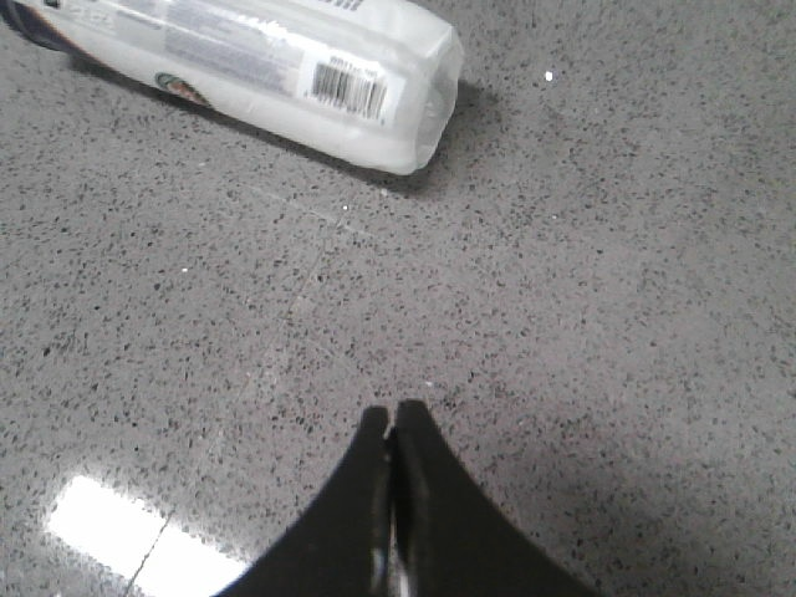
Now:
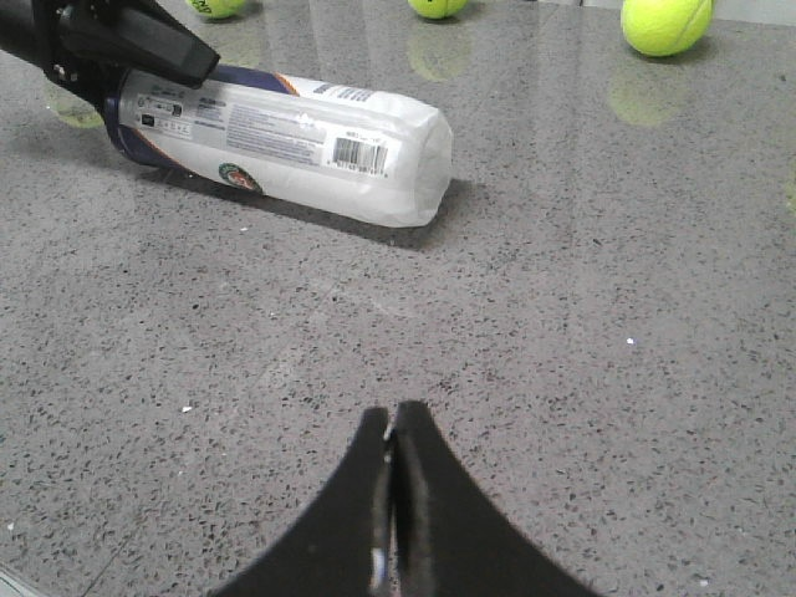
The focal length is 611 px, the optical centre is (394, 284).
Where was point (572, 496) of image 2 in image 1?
[580, 540]
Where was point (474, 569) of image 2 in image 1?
on the gripper
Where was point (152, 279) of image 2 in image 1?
[98, 242]
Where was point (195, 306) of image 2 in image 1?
[157, 286]
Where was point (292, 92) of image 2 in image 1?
out of view
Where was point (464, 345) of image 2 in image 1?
[470, 348]
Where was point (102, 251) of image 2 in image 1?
[30, 196]
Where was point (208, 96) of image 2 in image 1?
out of view
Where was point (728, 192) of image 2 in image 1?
[787, 120]
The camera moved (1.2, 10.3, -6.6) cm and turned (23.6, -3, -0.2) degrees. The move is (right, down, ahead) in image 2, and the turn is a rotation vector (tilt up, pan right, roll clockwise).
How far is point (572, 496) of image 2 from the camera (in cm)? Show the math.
Match in image 1: (580, 540)
Lens distortion: small
Without the rotation = (580, 540) rotated by (-23.6, 3, 0.2) degrees = (685, 937)
Disparity in y = 937 − 496 = 441 px
Pixels from centre = 937 − 284 = 653 px
Depth = (focal length × move down − pixels from centre × move ahead) ÷ disparity = (611 × 10.3 − 653 × (-6.6)) ÷ 441 = (6293.3 − (-4309.8)) ÷ 441 = 10603.1 ÷ 441 = 24.0 cm
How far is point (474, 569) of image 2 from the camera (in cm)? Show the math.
Match in image 1: it moves with the camera, so can't triangulate
Estimated depth ≈ 6.5 cm
